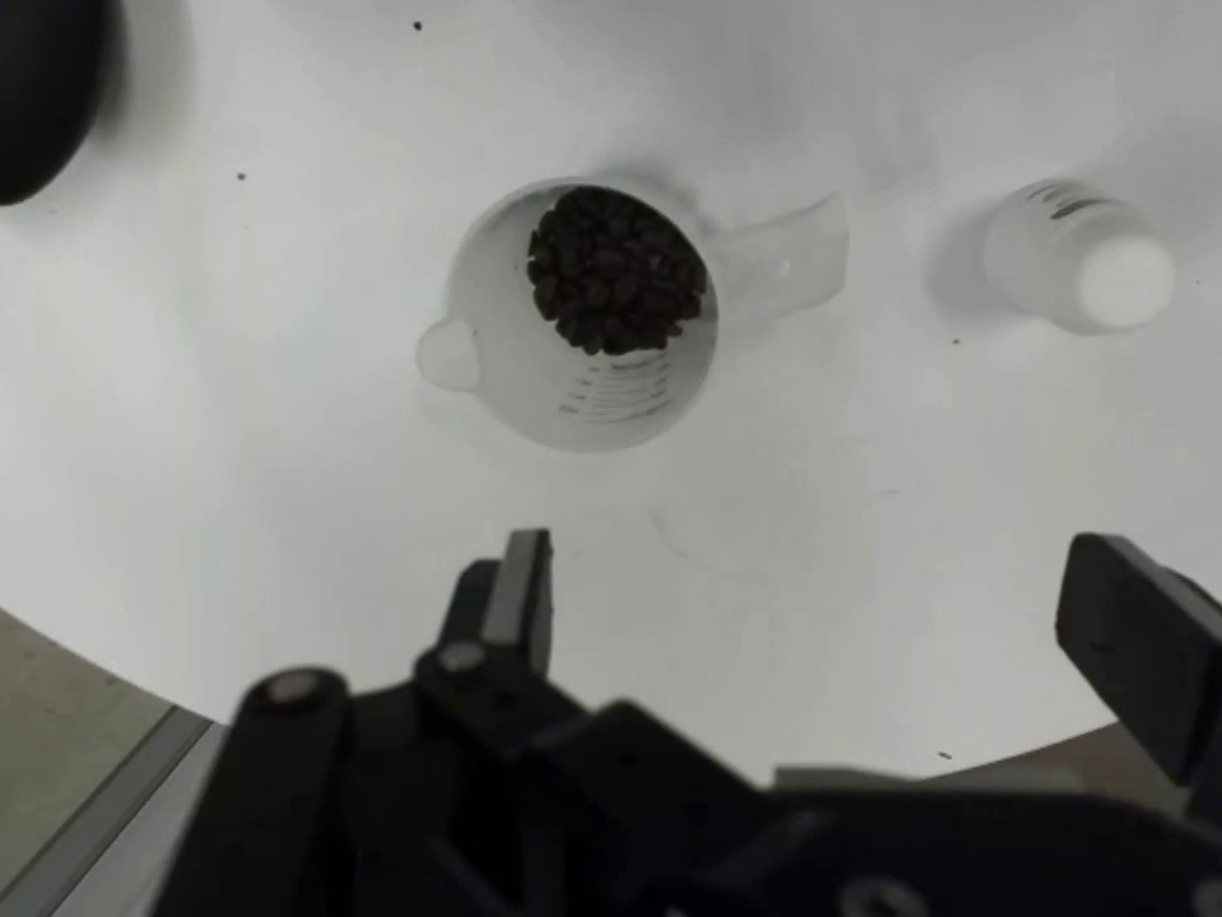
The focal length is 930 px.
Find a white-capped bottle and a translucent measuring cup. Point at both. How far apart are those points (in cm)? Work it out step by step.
White-capped bottle: at (1067, 261), depth ≈ 26.5 cm
Translucent measuring cup: at (563, 369), depth ≈ 33.7 cm
Difference in the image plane ≈ 15.0 cm
Depth difference = 33.7 − 26.5 = 7.2 cm
Total distance = √(difference in the image plane² + depth difference²) = √(15.0² + 7.2²) = 16.6 cm
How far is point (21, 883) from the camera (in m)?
0.732
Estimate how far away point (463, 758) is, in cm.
10.5
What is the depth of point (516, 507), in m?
0.393
